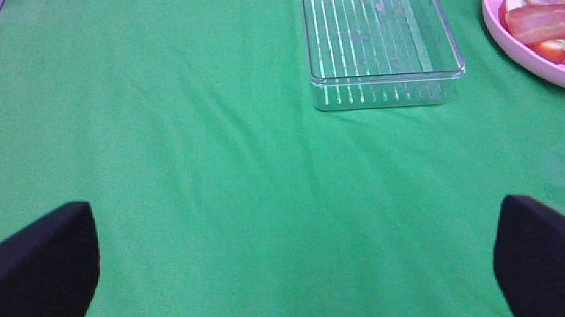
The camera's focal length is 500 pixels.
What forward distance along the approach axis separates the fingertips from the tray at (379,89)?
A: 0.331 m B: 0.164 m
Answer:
A
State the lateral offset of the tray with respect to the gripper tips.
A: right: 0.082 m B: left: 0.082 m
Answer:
A
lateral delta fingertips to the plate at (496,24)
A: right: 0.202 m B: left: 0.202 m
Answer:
A
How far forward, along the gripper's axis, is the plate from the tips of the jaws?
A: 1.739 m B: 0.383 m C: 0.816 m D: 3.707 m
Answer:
B
